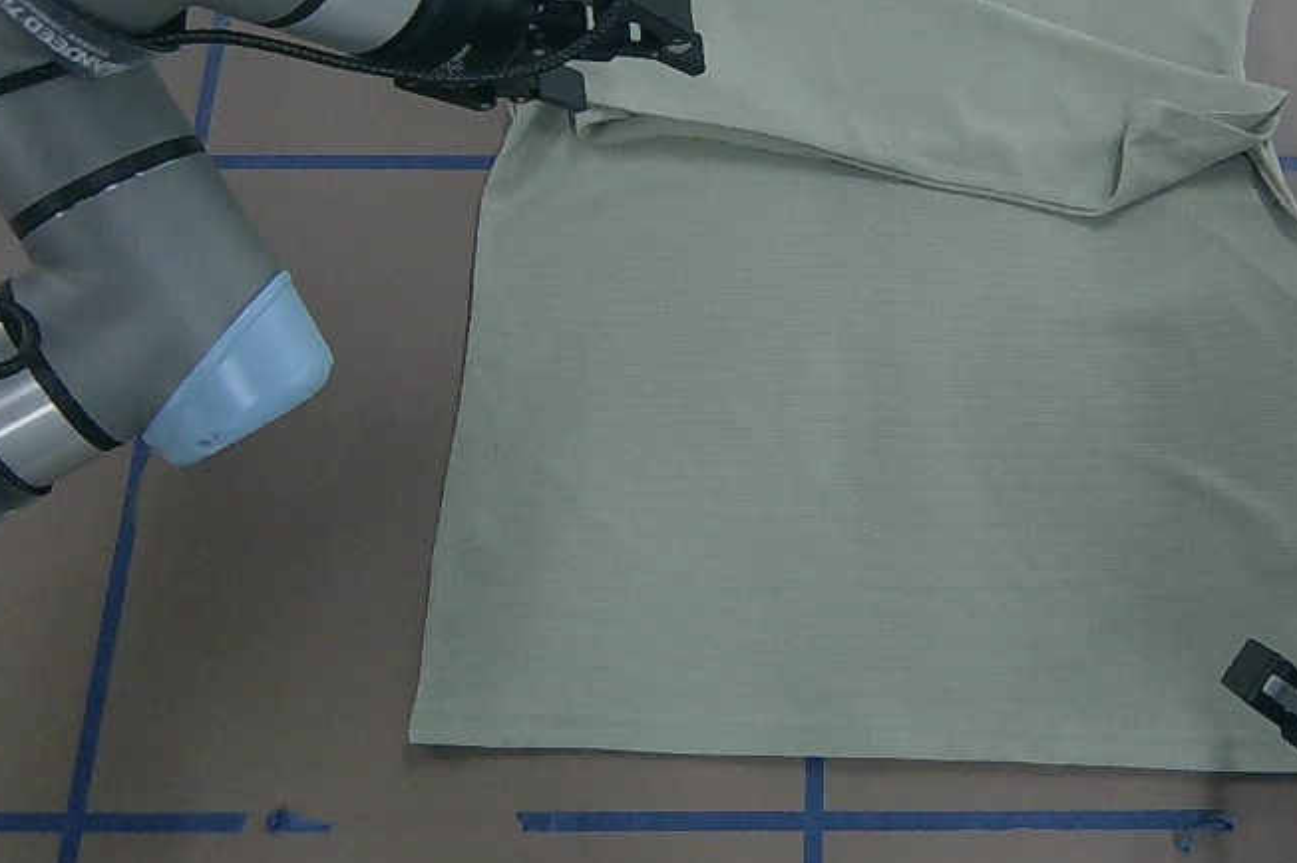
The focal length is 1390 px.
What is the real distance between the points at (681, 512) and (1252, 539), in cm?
33.4
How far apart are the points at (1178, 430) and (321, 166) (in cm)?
56.5
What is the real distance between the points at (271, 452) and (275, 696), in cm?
14.3
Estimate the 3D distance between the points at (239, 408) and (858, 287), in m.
0.416
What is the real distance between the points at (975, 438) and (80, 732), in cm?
52.8
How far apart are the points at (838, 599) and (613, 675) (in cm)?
13.3
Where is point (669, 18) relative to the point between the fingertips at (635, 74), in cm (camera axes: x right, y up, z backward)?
2.9, 0.9, 8.9
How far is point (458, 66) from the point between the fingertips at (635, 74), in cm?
14.5
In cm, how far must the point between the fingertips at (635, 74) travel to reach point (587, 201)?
18.0
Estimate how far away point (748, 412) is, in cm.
83.7
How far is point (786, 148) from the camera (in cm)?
89.5
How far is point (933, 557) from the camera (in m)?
0.806
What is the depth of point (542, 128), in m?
0.899
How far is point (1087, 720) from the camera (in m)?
0.771
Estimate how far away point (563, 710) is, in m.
0.771
